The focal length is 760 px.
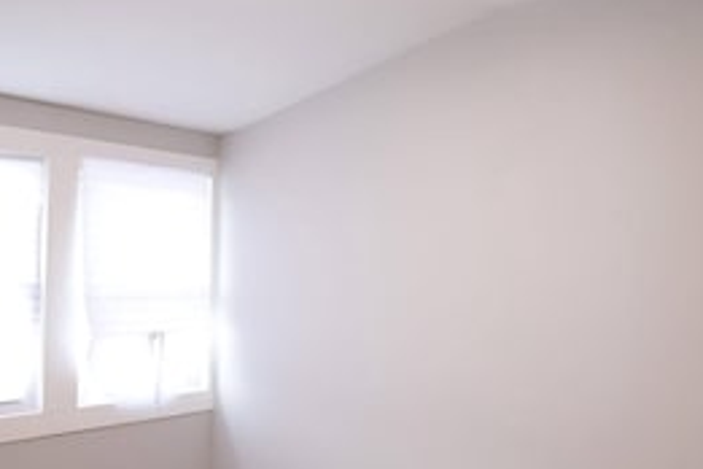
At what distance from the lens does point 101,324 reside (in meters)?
3.94

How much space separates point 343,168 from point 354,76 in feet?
1.55

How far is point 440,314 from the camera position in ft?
11.6

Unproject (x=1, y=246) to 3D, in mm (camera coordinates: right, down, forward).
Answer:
(-1688, 61, 3626)

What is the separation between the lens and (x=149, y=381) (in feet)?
13.6

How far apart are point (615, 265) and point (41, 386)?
8.91 feet

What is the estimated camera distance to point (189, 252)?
4.45 metres

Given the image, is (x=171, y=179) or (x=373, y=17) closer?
(x=373, y=17)

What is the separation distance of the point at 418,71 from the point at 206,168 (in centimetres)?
151

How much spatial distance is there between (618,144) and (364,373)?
5.38ft

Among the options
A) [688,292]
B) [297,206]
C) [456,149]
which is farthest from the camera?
[297,206]

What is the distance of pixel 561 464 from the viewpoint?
312cm

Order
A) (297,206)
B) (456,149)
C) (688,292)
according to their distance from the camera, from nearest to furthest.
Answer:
(688,292)
(456,149)
(297,206)

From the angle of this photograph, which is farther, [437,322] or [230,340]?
[230,340]

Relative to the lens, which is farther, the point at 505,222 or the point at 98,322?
the point at 98,322

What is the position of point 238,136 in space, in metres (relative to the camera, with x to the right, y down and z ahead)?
(-0.67, -0.58, 4.50)

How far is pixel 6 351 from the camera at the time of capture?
3635 mm

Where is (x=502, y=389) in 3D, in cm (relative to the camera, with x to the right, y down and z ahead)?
(65, 68, 330)

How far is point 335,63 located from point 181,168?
3.91ft

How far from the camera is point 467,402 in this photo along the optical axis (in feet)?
11.2

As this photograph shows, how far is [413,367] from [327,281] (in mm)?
681

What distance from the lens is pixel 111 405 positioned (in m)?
3.95

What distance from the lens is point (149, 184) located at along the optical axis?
422cm
